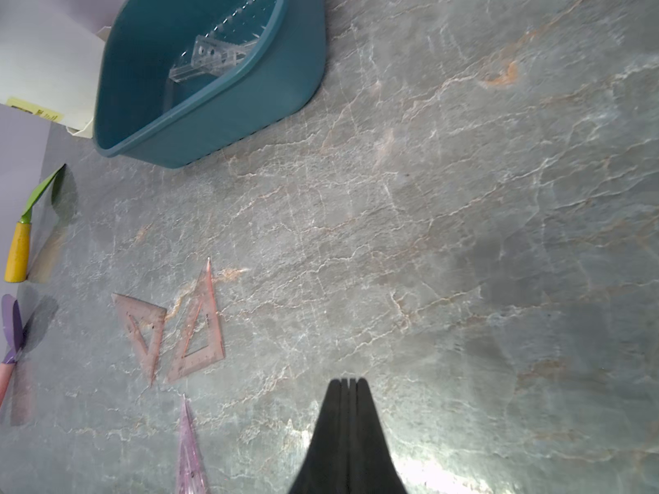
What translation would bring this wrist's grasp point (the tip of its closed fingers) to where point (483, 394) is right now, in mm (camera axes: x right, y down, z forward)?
(73, 22, 43)

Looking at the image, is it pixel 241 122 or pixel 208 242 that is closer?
pixel 241 122

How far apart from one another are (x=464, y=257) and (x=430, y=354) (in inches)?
2.14

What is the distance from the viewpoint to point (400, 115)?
0.182 metres

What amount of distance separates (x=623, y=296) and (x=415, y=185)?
109mm

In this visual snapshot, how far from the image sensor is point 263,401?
0.689 ft

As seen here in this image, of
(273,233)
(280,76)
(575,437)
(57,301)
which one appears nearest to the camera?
(575,437)

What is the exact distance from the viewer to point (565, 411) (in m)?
0.122

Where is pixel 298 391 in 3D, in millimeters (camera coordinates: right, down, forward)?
(-21, 93, 196)

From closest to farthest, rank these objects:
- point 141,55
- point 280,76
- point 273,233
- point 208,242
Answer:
point 280,76 < point 273,233 < point 208,242 < point 141,55

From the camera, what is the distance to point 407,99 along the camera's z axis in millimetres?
181

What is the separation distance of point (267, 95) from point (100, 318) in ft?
1.097

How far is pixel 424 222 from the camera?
0.166m

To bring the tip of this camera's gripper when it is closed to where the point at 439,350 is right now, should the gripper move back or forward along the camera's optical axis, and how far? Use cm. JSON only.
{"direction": "forward", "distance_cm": 5.6}

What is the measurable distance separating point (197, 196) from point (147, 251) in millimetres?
95

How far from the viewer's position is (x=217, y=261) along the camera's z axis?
0.846 ft

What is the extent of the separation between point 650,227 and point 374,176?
137 mm

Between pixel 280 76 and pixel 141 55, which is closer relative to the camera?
pixel 280 76

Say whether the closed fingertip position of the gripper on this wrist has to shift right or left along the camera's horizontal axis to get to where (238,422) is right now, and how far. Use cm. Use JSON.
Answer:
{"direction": "left", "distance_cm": 7.5}

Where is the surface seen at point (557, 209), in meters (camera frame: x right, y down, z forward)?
(0.114, -0.017, 0.132)

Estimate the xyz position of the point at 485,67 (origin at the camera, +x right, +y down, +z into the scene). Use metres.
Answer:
(0.093, -0.100, 0.158)

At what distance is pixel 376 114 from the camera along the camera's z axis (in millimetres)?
192

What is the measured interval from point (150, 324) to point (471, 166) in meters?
0.322

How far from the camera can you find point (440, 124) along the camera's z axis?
16.8 centimetres

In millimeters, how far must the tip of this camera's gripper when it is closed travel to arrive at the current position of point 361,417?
22

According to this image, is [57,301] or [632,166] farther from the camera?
[57,301]

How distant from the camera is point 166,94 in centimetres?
31.9
